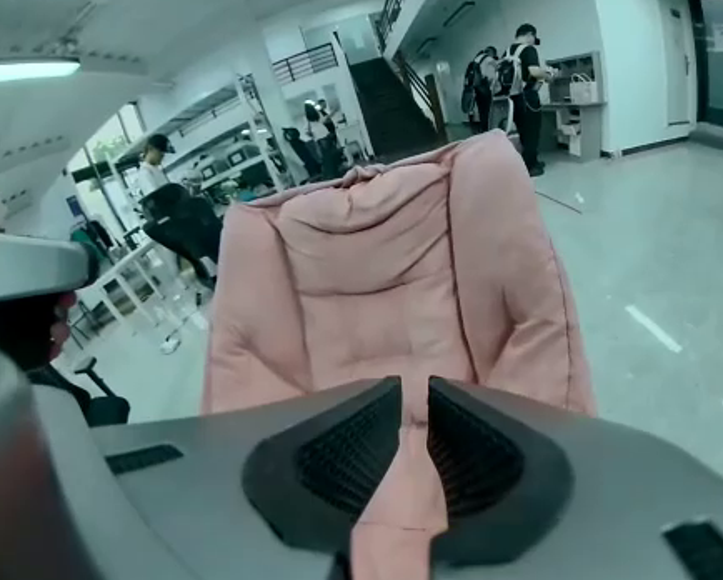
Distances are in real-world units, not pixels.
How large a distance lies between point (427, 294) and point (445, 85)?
5.49 meters

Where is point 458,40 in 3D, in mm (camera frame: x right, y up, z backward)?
(1589, 4612, -3066)

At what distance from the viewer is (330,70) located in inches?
137.30

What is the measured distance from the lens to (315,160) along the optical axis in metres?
2.62

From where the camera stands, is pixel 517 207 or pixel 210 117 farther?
pixel 210 117

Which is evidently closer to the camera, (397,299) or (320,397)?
(320,397)

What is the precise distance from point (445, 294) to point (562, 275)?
21.4 cm

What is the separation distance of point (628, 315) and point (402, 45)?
18.117ft

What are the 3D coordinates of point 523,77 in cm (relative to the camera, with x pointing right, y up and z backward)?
(144.9, 199.2, -152.3)

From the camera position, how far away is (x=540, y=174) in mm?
2124

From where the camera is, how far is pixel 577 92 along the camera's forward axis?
65.00 inches

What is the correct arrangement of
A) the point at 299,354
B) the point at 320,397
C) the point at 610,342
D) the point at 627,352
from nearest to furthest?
1. the point at 320,397
2. the point at 299,354
3. the point at 627,352
4. the point at 610,342

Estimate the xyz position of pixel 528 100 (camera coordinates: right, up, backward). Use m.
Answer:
(1.605, 1.881, -1.704)

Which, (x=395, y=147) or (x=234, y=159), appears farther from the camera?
(x=395, y=147)

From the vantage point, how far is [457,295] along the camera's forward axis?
0.44 m

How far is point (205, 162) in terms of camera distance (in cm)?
242.7

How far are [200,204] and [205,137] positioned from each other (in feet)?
5.89

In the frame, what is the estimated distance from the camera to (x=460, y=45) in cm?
309.7

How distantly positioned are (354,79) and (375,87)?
1.405ft

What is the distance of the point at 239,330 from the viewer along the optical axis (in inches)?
19.87

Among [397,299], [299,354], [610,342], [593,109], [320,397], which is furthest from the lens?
[593,109]

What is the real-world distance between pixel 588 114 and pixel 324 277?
3375mm

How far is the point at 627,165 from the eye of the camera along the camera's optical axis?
61.59 inches
